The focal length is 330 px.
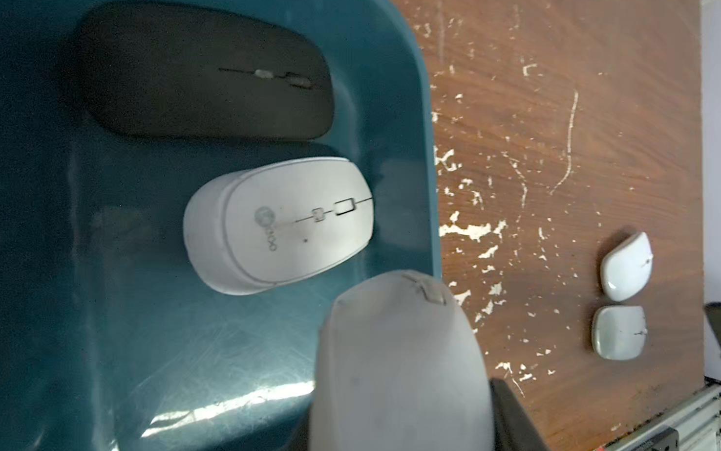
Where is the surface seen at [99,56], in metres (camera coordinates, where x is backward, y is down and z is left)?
(-0.140, -0.062, 0.100)

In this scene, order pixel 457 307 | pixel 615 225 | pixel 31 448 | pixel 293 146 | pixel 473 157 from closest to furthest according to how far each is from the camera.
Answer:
pixel 457 307
pixel 31 448
pixel 293 146
pixel 473 157
pixel 615 225

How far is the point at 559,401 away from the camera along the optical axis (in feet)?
1.032

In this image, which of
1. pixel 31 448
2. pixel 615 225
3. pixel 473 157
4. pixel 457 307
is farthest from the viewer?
pixel 615 225

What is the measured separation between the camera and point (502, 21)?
0.914 feet

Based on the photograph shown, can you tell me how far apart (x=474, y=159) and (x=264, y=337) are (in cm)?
19.7

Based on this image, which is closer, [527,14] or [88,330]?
[88,330]

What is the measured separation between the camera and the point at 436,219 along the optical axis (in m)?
0.166

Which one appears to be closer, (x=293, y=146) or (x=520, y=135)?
(x=293, y=146)

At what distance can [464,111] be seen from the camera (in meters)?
0.259

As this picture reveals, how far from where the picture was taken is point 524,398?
29.1cm

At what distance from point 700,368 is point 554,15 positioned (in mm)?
597

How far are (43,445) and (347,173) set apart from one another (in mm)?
155

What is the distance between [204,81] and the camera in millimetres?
152

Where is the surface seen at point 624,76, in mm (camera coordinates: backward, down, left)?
(-380, -182, -344)

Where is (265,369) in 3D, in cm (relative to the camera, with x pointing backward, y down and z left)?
(-18.9, 7.2, 5.0)

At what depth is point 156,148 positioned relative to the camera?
0.166 m

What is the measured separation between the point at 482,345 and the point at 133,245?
0.801 ft

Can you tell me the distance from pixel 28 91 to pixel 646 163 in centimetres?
58.6

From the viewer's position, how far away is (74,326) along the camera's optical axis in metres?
0.152

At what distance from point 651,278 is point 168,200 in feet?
1.837

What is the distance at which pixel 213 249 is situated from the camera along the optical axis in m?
0.154

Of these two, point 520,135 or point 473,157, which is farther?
point 520,135
